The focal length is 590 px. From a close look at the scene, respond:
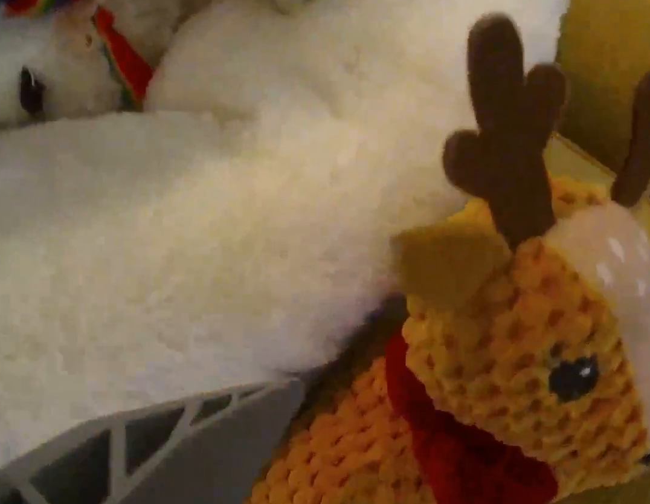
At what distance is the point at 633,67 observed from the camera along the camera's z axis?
0.33m

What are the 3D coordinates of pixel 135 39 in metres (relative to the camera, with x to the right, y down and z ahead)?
(-0.066, -0.071, 0.208)

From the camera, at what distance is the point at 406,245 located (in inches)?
4.06

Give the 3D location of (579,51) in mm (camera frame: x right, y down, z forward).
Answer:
(160, -132, 350)

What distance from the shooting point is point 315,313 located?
0.15m

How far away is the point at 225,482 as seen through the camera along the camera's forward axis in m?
0.10

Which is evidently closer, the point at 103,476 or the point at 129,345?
the point at 103,476

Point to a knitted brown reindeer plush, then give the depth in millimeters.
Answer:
(431, 474), 140 millimeters

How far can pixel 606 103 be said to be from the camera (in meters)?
0.34

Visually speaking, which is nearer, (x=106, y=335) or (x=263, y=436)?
(x=263, y=436)

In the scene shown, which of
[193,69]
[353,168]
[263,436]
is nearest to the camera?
[263,436]

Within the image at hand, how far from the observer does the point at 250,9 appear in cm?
18.8

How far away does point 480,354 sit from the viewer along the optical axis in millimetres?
119

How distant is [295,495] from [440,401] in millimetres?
44

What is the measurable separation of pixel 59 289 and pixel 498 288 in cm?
9.5

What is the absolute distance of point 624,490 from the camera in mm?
187

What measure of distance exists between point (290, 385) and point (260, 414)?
0.01 m

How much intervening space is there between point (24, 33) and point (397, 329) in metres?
0.15
